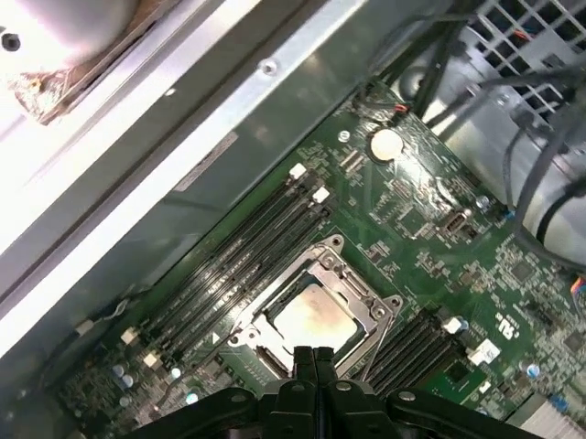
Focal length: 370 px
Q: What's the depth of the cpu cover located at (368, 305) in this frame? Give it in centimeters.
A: It's about 23.7 cm away.
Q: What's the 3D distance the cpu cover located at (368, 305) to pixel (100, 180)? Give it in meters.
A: Looks like 0.187 m.
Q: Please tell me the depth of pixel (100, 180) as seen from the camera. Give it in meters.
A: Approximately 0.091 m.
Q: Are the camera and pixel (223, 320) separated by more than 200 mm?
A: yes
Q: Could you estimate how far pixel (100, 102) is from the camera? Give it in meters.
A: It's roughly 0.266 m from the lens.
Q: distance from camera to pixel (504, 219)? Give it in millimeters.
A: The camera is 238 mm from pixel (504, 219).
